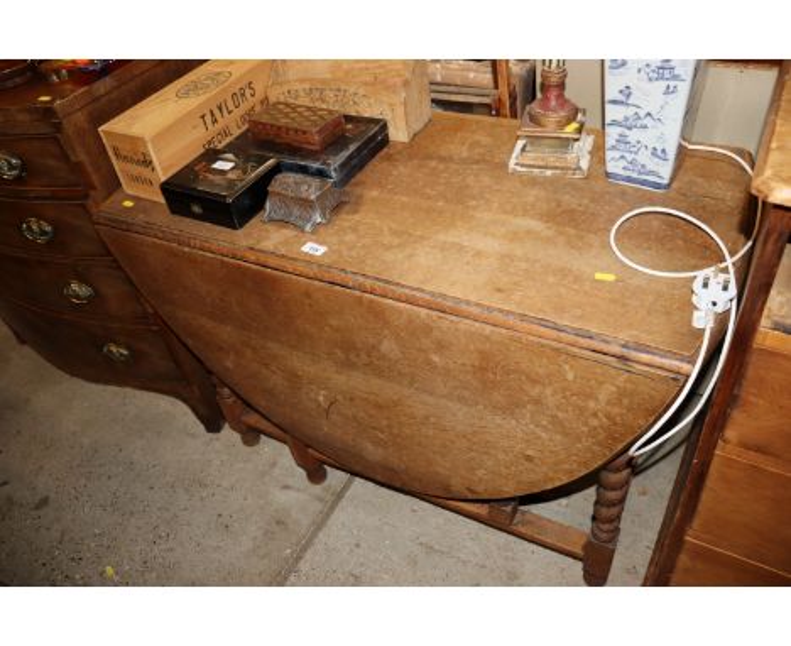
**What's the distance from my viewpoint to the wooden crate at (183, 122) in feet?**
The camera sees the wooden crate at (183, 122) at a depth of 5.0 ft.

